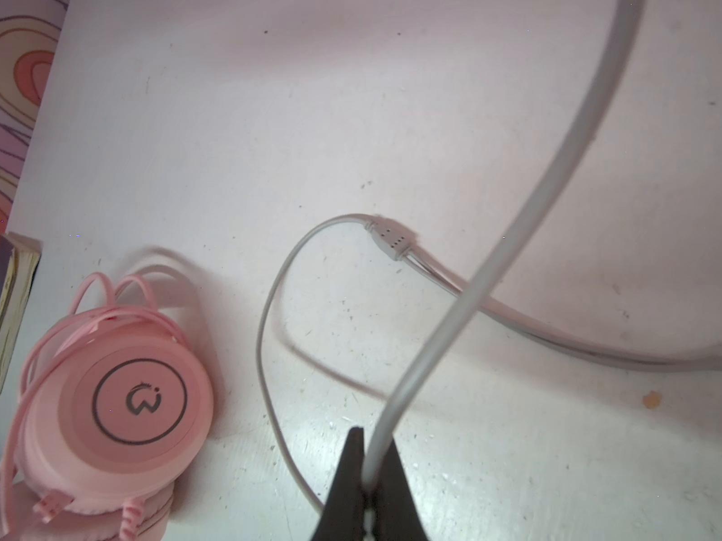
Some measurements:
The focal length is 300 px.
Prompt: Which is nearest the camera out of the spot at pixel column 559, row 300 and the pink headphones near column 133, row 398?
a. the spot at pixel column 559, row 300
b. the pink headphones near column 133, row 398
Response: a

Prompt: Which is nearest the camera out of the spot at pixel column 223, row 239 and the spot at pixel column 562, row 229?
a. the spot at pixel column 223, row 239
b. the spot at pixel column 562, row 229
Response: b

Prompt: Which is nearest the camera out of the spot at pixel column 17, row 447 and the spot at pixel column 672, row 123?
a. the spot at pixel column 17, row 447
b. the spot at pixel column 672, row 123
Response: b

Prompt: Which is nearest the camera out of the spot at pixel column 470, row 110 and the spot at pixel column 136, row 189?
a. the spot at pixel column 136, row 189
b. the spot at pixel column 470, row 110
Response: b

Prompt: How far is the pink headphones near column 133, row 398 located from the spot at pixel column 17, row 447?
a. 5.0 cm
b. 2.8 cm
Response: a

